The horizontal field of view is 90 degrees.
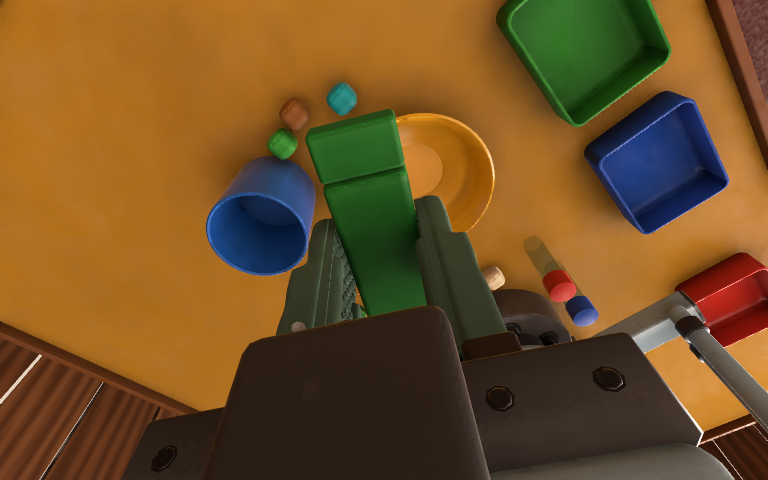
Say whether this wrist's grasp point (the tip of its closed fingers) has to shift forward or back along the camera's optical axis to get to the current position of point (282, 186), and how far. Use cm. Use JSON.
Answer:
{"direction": "forward", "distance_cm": 17.4}

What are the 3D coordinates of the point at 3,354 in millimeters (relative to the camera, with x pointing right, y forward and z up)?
(-1024, 1036, -308)

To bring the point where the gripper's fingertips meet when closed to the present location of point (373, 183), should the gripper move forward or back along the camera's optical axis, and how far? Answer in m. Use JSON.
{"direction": "back", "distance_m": 0.028}

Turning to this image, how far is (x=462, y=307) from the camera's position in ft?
0.31

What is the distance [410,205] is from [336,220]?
0.088 feet

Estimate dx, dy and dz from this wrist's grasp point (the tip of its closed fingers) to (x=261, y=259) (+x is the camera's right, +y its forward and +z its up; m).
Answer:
(-0.117, 0.211, -0.020)

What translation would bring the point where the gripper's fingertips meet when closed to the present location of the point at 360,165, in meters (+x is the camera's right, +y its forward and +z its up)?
(-0.007, -0.030, 0.023)

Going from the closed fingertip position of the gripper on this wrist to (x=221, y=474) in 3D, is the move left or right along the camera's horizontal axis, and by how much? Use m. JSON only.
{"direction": "left", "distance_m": 0.017}

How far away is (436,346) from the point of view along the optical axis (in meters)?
0.05

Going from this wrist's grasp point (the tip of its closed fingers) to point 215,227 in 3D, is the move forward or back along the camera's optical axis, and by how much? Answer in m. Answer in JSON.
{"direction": "forward", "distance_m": 0.181}

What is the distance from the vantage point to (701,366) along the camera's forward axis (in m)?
0.60

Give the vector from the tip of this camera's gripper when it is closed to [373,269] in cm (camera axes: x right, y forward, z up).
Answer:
(-0.4, -0.8, -1.3)

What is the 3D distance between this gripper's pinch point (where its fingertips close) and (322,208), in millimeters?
269

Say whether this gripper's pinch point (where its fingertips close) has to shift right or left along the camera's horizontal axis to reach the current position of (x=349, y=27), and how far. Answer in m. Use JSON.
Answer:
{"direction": "left", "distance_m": 0.028}

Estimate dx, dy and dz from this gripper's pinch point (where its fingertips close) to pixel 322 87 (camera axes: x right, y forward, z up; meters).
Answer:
(-0.055, 0.189, 0.136)

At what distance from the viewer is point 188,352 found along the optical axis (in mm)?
534

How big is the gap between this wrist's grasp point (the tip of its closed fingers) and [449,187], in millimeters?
252

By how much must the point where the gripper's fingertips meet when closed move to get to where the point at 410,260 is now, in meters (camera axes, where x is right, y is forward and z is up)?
(0.011, -0.010, -0.010)

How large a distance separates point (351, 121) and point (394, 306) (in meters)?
0.08

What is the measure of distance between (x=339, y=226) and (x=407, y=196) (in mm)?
27
